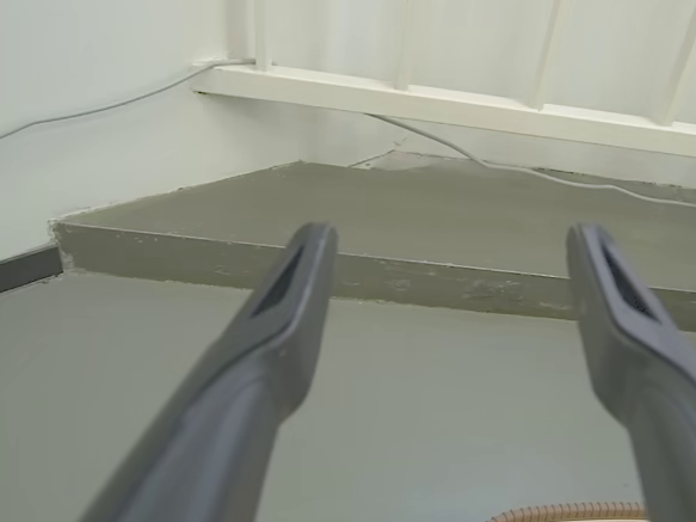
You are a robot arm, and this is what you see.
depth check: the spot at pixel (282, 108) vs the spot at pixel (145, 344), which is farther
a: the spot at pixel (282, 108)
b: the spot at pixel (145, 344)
a
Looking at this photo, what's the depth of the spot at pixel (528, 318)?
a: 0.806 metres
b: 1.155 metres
a
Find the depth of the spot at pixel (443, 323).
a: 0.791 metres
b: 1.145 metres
a
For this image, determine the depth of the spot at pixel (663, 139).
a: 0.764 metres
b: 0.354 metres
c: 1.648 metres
a
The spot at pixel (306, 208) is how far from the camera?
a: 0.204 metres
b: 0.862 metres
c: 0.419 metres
b
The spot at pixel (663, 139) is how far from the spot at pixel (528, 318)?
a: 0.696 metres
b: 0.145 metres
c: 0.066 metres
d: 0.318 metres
d
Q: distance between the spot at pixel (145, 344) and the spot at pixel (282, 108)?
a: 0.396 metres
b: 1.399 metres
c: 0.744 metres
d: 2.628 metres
a
